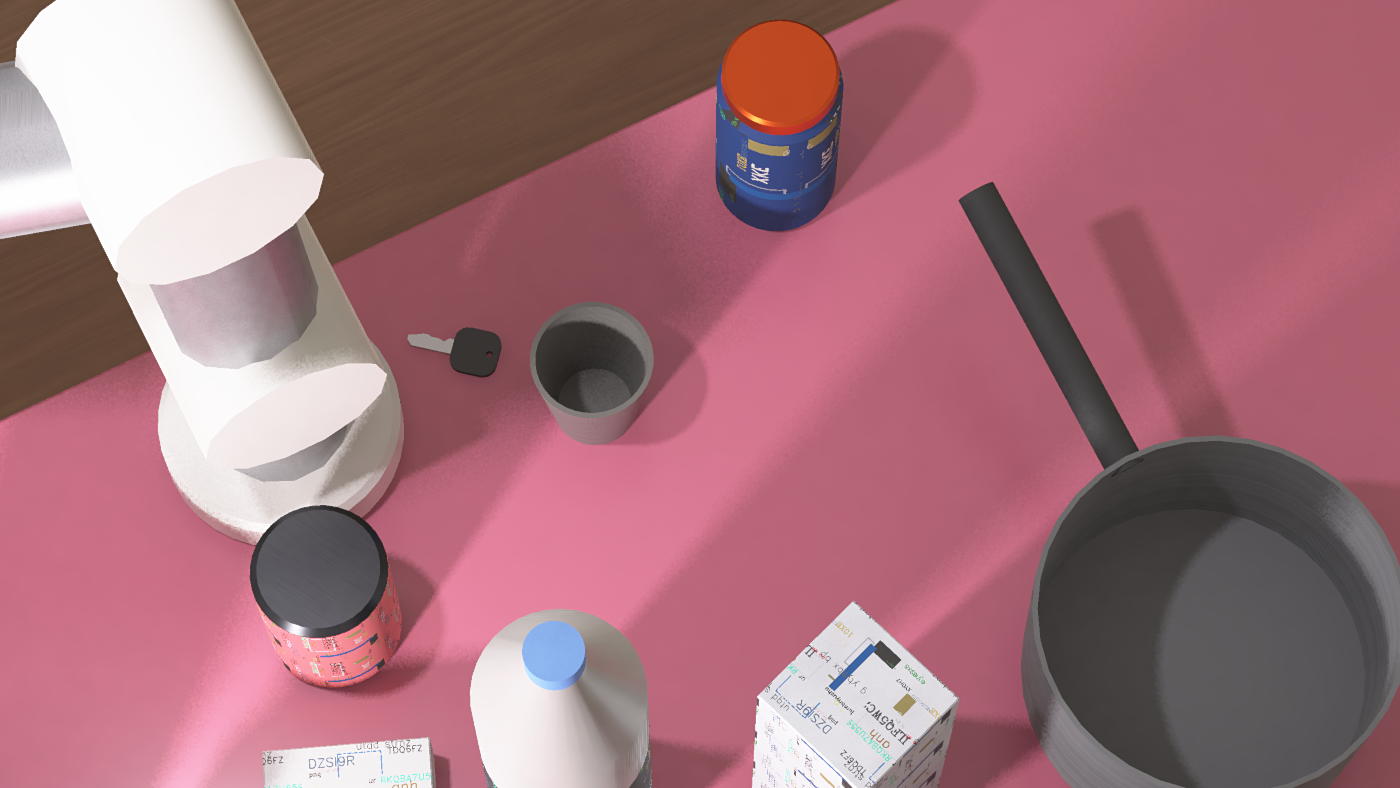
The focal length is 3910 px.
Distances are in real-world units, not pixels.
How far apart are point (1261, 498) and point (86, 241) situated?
1.122 meters

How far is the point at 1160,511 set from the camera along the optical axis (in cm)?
220.5

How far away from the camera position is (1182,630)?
2.182 metres

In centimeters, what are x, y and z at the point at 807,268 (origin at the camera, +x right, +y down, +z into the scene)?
(6.2, -7.2, 225.8)

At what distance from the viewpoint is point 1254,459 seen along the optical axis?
2.119 metres

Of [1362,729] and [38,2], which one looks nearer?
[1362,729]

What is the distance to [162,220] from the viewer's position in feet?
5.720

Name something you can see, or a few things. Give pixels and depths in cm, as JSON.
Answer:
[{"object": "can", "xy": [326, 596], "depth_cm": 207.8}, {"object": "bottle", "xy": [562, 705], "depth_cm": 188.2}]

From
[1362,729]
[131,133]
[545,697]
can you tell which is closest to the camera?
[131,133]

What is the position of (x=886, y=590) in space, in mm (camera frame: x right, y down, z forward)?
(105, 110, 2194)

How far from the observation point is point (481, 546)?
7.225ft

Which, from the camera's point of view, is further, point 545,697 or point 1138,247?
point 1138,247

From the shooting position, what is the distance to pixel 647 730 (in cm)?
197.2

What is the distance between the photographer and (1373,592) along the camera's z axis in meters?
2.130

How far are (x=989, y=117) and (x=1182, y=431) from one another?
0.221 meters

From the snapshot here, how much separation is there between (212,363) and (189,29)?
0.933 feet

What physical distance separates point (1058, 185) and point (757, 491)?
257 millimetres

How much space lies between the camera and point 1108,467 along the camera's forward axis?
2097 mm
